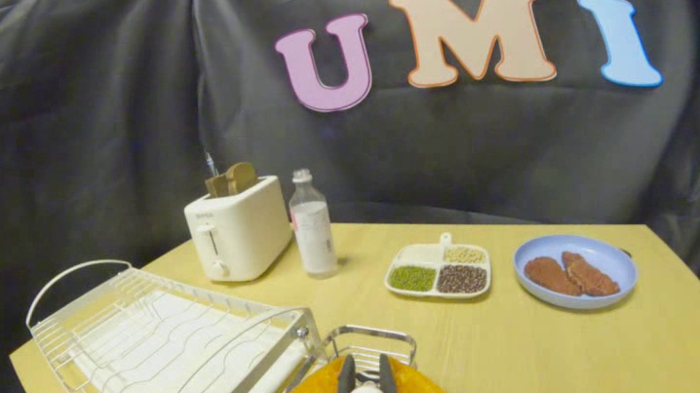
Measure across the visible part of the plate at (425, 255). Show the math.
Actual span: about 16.3 cm
Edges: (390, 265), (489, 265)
Span in the image = 489 - 390 = 99 px
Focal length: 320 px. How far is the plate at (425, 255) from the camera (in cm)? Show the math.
Depth = focal length * actual span / span in the image = 320 * 16.3 / 99 = 52.7 cm
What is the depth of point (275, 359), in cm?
27.0
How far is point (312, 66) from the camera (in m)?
0.769
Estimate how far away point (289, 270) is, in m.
0.593
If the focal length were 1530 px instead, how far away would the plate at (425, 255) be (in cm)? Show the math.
Depth = focal length * actual span / span in the image = 1530 * 16.3 / 99 = 251.9 cm
